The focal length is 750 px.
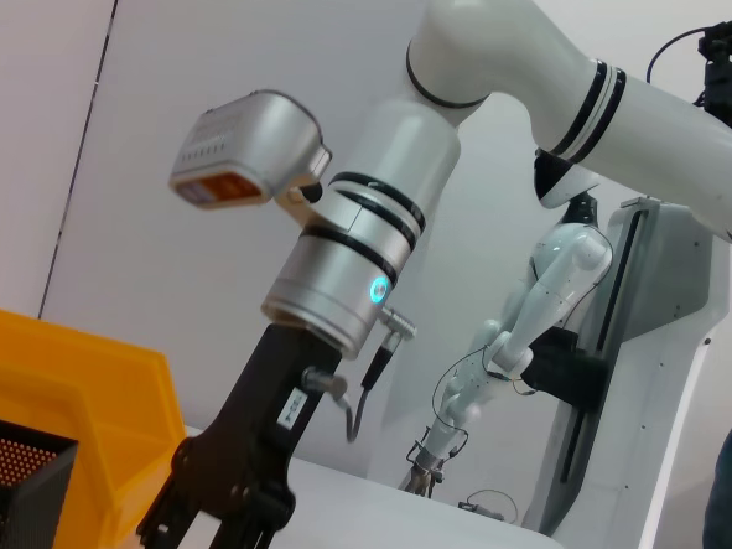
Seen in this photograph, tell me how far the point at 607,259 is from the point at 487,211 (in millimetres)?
572

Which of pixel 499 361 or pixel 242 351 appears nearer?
pixel 242 351

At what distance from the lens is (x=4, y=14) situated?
0.637 metres

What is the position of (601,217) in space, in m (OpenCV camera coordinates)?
(0.736, -0.179, 2.398)

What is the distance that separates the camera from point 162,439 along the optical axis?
552mm

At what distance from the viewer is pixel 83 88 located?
2.643 feet

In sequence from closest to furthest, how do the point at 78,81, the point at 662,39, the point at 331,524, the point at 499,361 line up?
the point at 331,524 < the point at 78,81 < the point at 499,361 < the point at 662,39

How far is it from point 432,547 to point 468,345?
1764 millimetres

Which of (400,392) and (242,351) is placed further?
(400,392)

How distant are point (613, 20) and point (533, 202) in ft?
1.939

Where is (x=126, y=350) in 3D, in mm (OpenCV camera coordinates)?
(-177, 56, 556)

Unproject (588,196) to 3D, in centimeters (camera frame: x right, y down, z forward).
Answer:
(59.6, -20.9, 204.9)

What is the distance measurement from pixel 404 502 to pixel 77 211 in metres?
0.473

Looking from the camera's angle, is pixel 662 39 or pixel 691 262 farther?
pixel 662 39

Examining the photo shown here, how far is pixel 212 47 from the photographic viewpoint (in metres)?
0.827

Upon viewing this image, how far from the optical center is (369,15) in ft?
2.706

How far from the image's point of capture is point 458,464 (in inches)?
94.16

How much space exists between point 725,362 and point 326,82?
2.251 m

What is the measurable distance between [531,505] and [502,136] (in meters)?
1.089

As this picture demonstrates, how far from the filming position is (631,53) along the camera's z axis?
2324mm

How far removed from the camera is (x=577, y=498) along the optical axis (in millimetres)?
1939

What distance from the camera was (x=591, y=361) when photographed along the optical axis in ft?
6.451

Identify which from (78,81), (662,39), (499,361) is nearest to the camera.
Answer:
(78,81)
